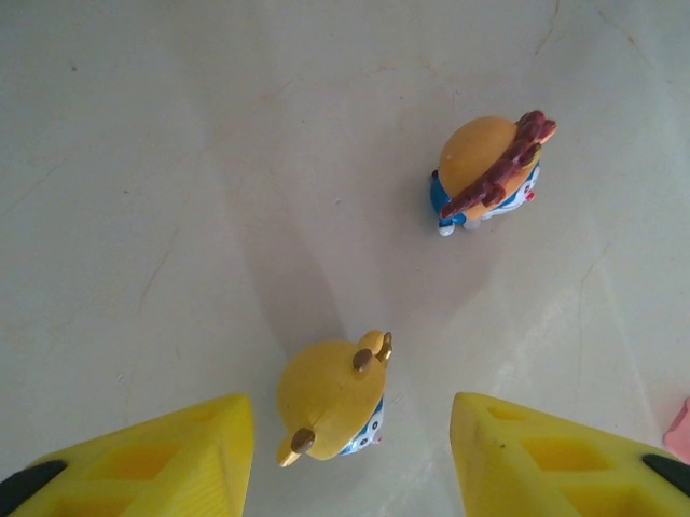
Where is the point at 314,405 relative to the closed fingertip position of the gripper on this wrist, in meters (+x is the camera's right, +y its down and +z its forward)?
(-0.009, 0.000, 0.005)

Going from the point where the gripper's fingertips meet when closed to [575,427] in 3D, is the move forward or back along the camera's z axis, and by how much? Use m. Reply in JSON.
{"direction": "back", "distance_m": 0.022}

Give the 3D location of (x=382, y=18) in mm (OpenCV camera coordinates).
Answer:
(13, -88, 154)

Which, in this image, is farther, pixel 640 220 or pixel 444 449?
pixel 640 220

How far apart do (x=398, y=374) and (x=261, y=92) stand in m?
0.106

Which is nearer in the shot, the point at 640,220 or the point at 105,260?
the point at 105,260

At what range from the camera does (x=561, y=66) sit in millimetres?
164

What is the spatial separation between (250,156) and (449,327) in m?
0.089

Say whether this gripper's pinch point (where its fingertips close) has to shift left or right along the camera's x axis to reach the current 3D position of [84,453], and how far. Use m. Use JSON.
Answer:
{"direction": "left", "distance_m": 0.043}

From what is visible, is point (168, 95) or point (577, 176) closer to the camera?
point (168, 95)

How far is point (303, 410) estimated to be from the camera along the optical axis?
0.099 meters

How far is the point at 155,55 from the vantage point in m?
0.140

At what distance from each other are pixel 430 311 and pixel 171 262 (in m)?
0.087

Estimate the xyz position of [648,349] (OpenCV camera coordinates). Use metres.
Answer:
(0.113, 0.034, 0.156)

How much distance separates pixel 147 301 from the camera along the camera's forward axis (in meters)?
0.132

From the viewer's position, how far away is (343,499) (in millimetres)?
134

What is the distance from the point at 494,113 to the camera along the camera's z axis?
0.157 meters

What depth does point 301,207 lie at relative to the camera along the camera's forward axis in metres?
0.142

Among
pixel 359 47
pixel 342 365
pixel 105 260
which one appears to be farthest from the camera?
pixel 359 47

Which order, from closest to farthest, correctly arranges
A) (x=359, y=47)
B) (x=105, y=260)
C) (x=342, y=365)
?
(x=342, y=365) → (x=105, y=260) → (x=359, y=47)

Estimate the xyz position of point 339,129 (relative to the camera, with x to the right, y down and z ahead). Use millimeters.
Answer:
(-2, -45, 147)

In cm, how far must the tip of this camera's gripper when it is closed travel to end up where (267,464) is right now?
5.5

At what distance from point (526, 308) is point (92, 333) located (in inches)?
5.67

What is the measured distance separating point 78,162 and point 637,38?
0.706 feet

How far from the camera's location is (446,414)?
0.142 meters

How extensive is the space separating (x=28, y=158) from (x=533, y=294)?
17.3 centimetres

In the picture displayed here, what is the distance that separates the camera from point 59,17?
0.137 meters
